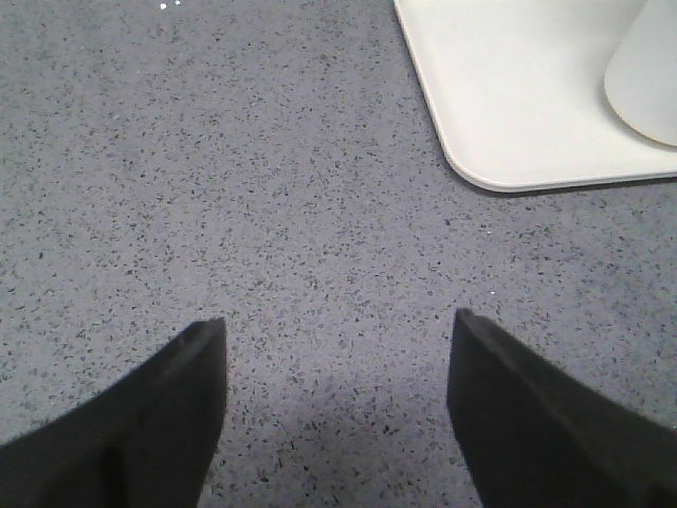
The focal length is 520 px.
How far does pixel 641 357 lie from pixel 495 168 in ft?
0.42

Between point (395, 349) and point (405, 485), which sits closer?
point (405, 485)

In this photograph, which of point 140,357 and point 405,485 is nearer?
point 405,485

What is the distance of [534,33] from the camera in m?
0.39

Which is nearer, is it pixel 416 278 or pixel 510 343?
pixel 510 343

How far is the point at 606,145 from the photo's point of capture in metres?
0.33

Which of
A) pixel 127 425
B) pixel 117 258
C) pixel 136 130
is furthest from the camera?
pixel 136 130

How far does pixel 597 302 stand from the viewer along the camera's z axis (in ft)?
0.89

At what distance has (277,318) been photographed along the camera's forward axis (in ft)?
0.85

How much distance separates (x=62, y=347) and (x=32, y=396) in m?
0.02

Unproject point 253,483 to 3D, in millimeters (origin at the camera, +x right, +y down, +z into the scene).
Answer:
(-36, 106, 218)

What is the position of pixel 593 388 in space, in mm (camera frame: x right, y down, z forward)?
(120, 75, 247)

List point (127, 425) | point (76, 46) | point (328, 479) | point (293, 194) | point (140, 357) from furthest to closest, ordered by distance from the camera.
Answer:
point (76, 46) > point (293, 194) > point (140, 357) > point (328, 479) > point (127, 425)

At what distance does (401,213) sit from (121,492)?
24.1 cm

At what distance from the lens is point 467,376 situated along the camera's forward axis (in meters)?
0.11

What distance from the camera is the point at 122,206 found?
29.2cm

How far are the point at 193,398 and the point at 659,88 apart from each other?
311mm

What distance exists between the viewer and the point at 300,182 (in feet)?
1.01

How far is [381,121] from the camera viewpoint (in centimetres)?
33.9

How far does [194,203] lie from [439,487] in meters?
0.19

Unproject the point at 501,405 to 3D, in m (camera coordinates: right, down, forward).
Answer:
(0.029, 0.031, 0.092)

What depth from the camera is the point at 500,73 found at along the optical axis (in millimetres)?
367

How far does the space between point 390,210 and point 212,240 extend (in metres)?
0.10
